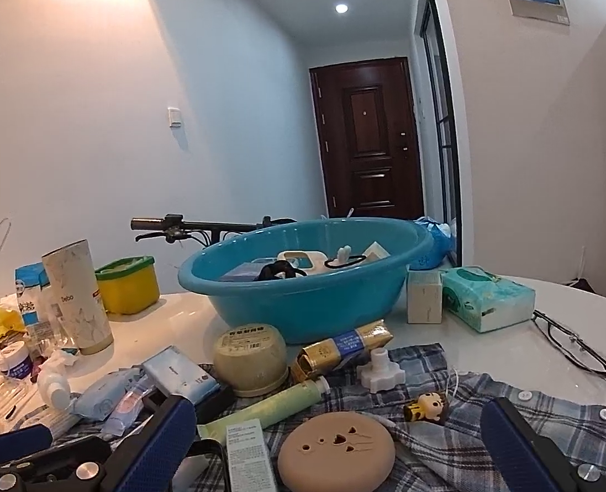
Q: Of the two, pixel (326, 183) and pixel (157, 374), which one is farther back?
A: Pixel (326, 183) sits farther back.
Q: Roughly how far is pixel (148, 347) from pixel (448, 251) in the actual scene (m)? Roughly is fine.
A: Roughly 2.6 m in a straight line.
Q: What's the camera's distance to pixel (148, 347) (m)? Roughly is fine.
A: Its depth is about 0.4 m.
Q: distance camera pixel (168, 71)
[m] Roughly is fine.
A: About 1.4 m from the camera.
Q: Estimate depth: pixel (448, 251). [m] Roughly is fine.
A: Roughly 2.6 m.
